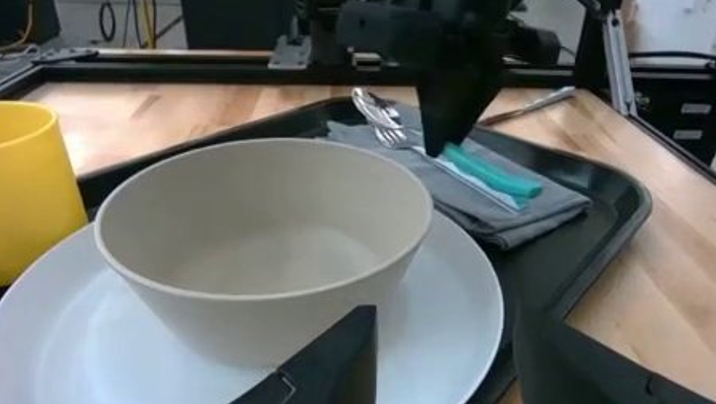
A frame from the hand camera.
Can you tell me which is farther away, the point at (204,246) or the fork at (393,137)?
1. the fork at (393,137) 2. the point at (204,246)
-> 1. the fork at (393,137)
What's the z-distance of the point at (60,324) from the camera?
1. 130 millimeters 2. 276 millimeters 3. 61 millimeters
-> 2. 276 millimeters
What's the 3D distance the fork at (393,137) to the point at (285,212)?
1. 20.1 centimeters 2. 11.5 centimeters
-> 1. 20.1 centimeters
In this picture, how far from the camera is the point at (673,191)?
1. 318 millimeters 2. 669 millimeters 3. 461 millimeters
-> 3. 461 millimeters
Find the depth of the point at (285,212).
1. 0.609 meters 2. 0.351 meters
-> 2. 0.351 meters
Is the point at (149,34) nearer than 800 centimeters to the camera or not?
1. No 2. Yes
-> 2. Yes
